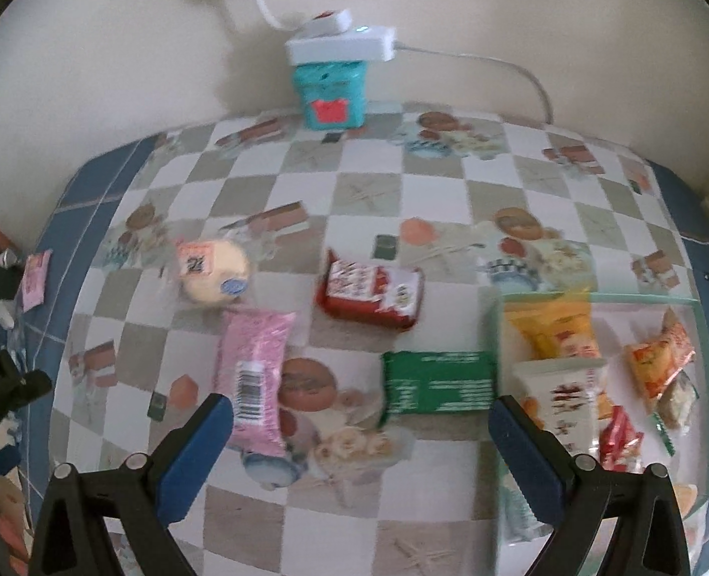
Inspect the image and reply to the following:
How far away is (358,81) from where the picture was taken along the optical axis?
0.283m

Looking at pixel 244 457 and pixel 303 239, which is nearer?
pixel 244 457

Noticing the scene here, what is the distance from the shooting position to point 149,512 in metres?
0.042

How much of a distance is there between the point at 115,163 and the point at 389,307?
54.8 centimetres

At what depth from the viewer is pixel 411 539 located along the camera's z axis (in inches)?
6.23

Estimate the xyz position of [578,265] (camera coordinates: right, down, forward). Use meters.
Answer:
(0.217, -0.025, 0.241)

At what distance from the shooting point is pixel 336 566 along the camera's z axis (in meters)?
0.151

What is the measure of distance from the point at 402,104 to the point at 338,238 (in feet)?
0.796

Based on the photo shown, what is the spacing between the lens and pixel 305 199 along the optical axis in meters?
0.296

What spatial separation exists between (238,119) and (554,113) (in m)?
0.466

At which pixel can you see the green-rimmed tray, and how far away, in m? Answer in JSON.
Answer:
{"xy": [598, 297], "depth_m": 0.200}

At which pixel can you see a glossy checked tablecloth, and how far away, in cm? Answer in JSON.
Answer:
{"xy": [368, 194], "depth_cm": 29.2}

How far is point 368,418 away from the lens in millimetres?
202

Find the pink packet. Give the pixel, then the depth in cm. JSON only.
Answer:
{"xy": [255, 374], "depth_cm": 18.7}

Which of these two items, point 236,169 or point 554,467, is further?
point 236,169

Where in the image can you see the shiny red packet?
(620,436)

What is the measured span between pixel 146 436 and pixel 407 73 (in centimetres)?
49.8

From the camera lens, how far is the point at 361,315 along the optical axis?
21.9cm

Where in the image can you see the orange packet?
[658,356]

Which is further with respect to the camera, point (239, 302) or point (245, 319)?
point (239, 302)

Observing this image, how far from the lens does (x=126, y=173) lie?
37.2 cm

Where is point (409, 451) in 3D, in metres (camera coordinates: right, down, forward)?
(0.038, 0.113, 0.189)
